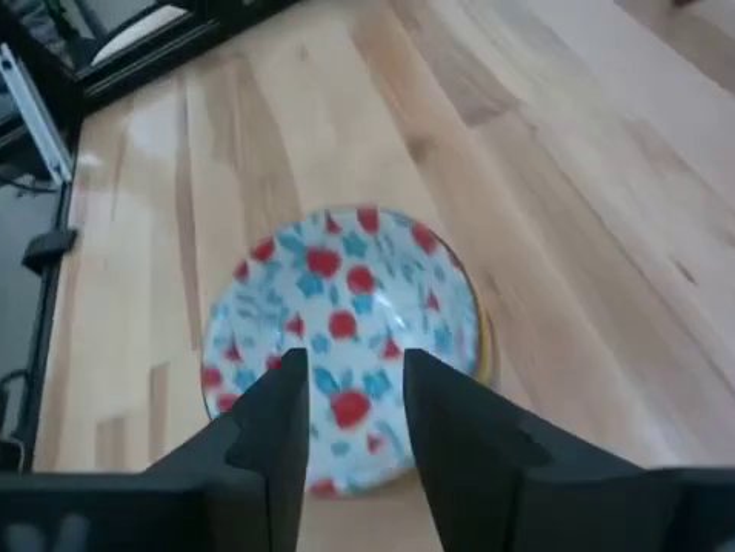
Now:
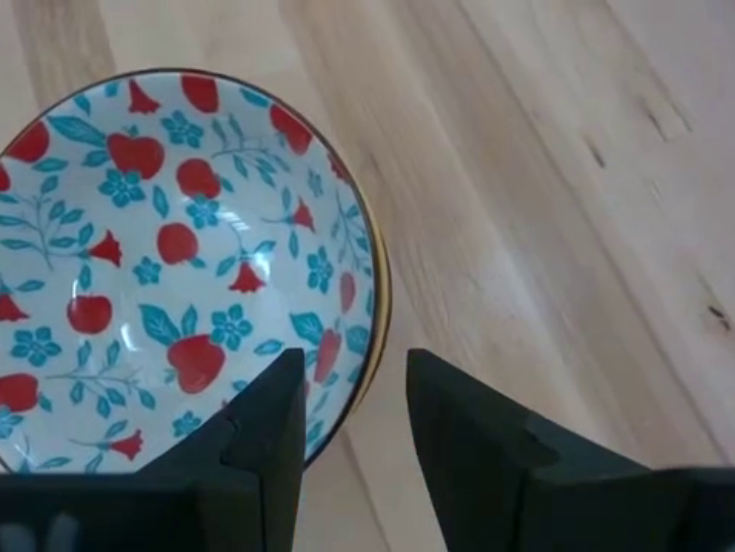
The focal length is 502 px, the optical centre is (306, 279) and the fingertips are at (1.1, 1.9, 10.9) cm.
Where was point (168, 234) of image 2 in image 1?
[336, 317]
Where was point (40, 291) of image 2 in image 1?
[252, 347]
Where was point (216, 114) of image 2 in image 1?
[376, 234]
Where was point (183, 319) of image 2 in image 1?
[343, 378]
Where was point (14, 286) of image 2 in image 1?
[239, 340]
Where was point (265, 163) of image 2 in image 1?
[407, 267]
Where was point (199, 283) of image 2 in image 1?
[355, 353]
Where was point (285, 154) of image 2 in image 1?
[420, 258]
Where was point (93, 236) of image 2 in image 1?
[288, 315]
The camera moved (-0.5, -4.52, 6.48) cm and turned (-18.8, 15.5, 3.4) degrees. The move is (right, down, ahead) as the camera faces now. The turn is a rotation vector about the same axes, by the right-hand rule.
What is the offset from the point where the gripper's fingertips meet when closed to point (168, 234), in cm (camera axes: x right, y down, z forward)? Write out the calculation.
Same point in image 1: (336, 317)
Lens distortion: small
Corrected for the turn = (336, 317) rotated by (18.8, -15.5, -3.4) degrees = (193, 150)
Shift in y = 150 - 234 = -84 px
Pixels from centre = 150 - 279 = -129 px
Depth = (focal length · move down - pixels from centre · move ahead) / shift = (502 · (-4.52) - (-129) · 6.48) / (-84) = (-2269.04 - (-835.92)) / (-84) = -1433.12 / (-84) = 17.1 cm
Right of the camera = (x - centre x) · depth / focal length = (168 - 306) · 17.1 / 502 = -4.7 cm
Down from the camera = (y - centre y) · depth / focal length = (234 - 279) · 17.1 / 502 = -1.5 cm
From the fingertips = (right, down, depth) - fingertips = (-4.7, -1.5, 17.1) - (1.1, 1.9, 10.9) = (-5.8, -3.4, 6.2) cm
Is that point where the fingertips would close? no
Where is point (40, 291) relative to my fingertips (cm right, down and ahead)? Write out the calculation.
Same point in image 1: (252, 347)
Lens distortion: small
Corrected for the turn = (252, 347) rotated by (18.8, -15.5, -3.4) degrees = (104, 186)
Shift in y = 186 - 291 = -105 px
Pixels from centre = 186 - 279 = -93 px
Depth = (focal length · move down - pixels from centre · move ahead) / shift = (502 · (-4.52) - (-93) · 6.48) / (-105) = (-2269.04 - (-602.64)) / (-105) = -1666.4 / (-105) = 15.9 cm
Right of the camera = (x - centre x) · depth / focal length = (40 - 306) · 15.9 / 502 = -8.4 cm
Down from the camera = (y - centre y) · depth / focal length = (291 - 279) · 15.9 / 502 = 0.4 cm
From the fingertips = (right, down, depth) - fingertips = (-8.4, 0.4, 15.9) - (1.1, 1.9, 10.9) = (-9.5, -1.5, 5.0) cm
Is that point where the fingertips would close? no
